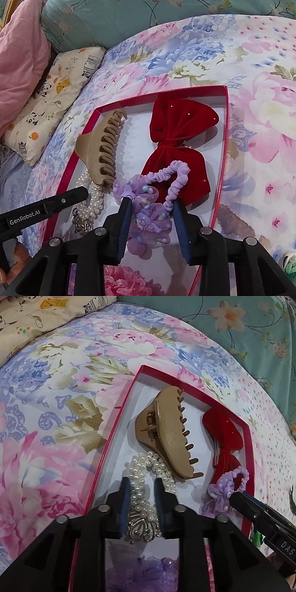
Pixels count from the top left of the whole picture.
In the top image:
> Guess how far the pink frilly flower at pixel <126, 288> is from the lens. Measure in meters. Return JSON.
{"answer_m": 0.087}
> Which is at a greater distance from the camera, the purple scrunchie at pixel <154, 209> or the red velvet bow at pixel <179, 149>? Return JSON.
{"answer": "red velvet bow"}
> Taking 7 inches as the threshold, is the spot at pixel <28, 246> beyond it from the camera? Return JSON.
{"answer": true}
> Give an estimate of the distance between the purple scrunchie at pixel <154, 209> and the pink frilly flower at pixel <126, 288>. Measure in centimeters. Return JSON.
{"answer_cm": 7.4}
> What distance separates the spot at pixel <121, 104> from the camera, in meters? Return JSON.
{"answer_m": 0.227}
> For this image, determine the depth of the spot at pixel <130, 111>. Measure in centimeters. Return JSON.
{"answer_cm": 22.9}
